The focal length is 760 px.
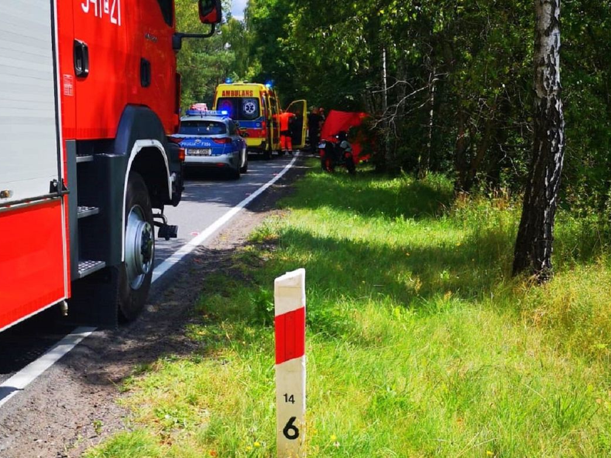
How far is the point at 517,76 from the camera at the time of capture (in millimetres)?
11235

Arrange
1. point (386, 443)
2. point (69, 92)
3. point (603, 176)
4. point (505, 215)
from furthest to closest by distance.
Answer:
point (505, 215) → point (603, 176) → point (69, 92) → point (386, 443)

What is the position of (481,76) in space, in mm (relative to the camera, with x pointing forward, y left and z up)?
(10432, -2390, 2077)

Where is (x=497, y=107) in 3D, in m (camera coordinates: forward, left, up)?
(12.39, -3.09, 1.97)

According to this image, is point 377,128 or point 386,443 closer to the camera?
point 386,443

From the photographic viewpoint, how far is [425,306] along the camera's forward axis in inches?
260

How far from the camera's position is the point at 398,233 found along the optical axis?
35.9ft

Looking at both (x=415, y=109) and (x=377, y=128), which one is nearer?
(x=415, y=109)

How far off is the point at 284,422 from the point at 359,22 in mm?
8760

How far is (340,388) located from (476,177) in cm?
994

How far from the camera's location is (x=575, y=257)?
8.25m

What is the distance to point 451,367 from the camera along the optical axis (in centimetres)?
502

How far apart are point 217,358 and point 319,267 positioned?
3078 mm

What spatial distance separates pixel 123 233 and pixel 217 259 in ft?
11.9

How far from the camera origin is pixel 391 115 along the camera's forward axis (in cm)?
1471

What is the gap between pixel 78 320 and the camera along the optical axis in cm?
560

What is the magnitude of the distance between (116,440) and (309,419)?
100cm

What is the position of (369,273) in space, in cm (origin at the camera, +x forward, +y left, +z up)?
(796, -67, -46)

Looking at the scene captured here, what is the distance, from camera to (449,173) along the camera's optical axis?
1696 centimetres

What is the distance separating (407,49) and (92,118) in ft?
30.7

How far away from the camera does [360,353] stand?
5243 mm

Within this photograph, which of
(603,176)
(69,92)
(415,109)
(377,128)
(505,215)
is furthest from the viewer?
(377,128)

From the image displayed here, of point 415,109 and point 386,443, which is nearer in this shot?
point 386,443
